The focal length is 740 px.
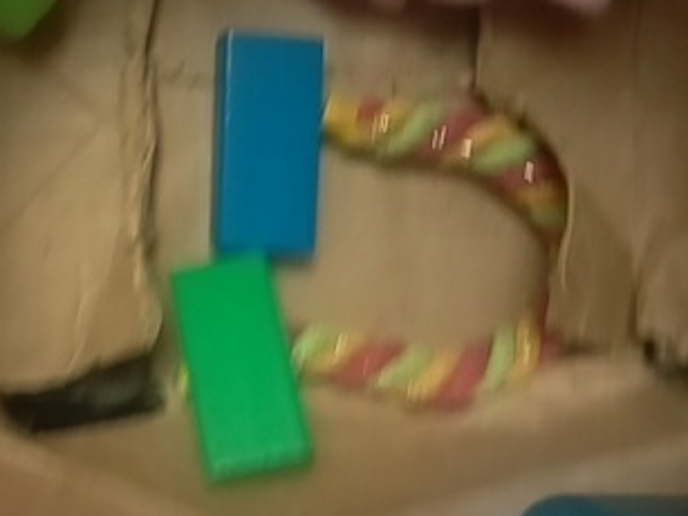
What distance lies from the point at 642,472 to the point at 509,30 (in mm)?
134

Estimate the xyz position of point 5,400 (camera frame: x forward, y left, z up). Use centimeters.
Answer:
(20.7, 10.0, -4.2)

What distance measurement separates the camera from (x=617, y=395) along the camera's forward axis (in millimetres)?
235

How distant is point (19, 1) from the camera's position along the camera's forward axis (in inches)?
7.40

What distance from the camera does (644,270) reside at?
250 mm

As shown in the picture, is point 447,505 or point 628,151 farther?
point 628,151

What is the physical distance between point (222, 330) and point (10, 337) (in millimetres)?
65

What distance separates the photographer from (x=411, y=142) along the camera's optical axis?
23.1 cm

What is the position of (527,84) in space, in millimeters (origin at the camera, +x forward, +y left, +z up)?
(245, -57, 54)

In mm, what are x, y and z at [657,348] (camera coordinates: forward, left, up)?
(240, -95, -28)

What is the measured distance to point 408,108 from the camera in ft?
0.759

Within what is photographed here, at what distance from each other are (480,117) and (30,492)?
167 millimetres

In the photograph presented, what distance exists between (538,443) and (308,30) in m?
0.140

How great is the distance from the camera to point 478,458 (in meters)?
0.210

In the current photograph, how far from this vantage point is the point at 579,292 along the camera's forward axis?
232 mm

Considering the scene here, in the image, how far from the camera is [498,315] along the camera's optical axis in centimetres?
25.0

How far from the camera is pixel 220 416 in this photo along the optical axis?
0.649ft

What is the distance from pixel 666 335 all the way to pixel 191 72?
165mm

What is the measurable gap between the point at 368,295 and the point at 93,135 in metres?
0.099
